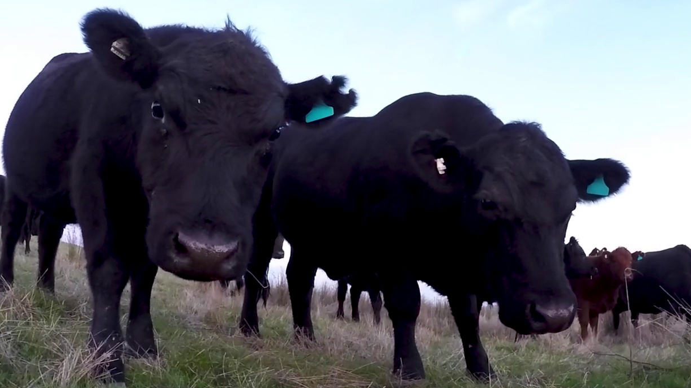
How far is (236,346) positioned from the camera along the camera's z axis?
178 inches

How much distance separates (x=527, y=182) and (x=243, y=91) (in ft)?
6.84

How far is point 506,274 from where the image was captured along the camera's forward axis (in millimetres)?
4195

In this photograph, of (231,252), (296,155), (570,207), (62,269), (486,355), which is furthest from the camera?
(62,269)

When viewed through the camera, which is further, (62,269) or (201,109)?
(62,269)

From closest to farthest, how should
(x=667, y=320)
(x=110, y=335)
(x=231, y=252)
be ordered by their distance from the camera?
(x=231, y=252), (x=110, y=335), (x=667, y=320)

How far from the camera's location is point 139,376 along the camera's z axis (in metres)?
3.46

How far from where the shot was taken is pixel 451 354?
6488mm

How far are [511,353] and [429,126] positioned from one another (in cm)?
386

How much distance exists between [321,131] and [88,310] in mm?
3245

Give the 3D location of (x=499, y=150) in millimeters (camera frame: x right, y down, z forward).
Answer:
(1159, -330, 4688)

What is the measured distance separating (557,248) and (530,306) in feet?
1.78

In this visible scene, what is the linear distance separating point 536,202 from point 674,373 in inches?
84.6

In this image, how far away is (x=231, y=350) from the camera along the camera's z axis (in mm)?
4290

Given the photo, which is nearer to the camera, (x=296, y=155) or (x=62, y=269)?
(x=296, y=155)

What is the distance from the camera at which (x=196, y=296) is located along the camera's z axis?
33.0ft

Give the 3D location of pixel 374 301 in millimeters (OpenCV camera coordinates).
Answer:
(604, 2279, 13174)

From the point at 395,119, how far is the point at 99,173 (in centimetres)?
285

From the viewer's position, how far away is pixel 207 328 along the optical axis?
6471 millimetres

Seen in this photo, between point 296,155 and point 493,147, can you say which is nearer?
point 493,147

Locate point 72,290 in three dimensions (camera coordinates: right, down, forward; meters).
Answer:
(-2.97, 1.05, 6.79)

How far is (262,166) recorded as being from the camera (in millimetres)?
3598

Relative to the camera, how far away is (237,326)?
23.2 feet
